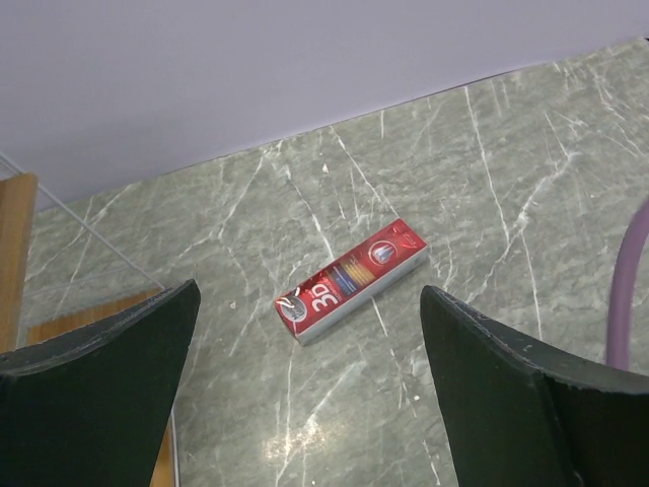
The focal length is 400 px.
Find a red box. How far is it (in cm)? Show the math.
Pixel: (357, 276)
Edges: (286, 324), (418, 236)
Span in pixels = sqrt((418 - 286)**2 + (324 - 236)**2) = 159 px
Real span ~ 19.4 cm
Depth = focal length * real span / span in pixels = 400 * 19.4 / 159 = 48.8 cm
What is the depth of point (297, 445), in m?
0.436
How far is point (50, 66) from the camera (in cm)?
48.8
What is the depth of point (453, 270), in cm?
51.3
